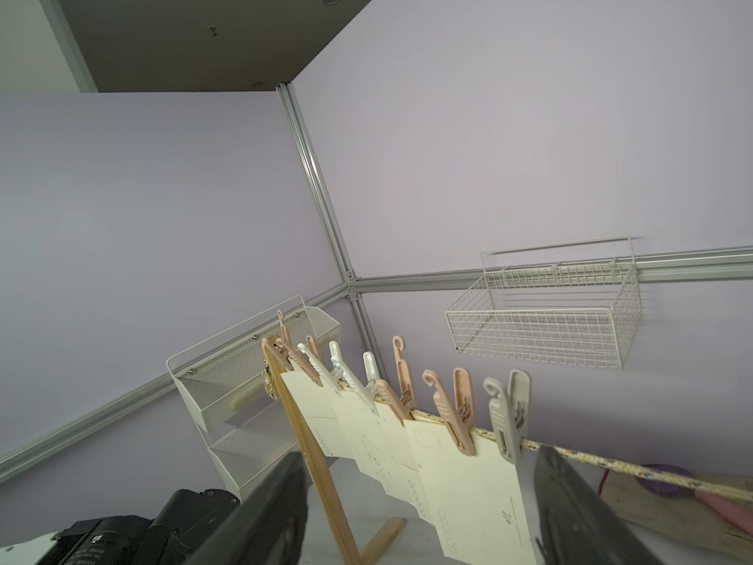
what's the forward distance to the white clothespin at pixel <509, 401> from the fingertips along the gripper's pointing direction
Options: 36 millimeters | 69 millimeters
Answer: 69 millimeters
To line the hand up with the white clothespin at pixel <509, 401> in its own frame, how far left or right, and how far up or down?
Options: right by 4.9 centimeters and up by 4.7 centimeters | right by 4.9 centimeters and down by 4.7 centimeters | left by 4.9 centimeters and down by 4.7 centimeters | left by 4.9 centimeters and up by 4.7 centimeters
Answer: right by 4.9 centimeters and down by 4.7 centimeters
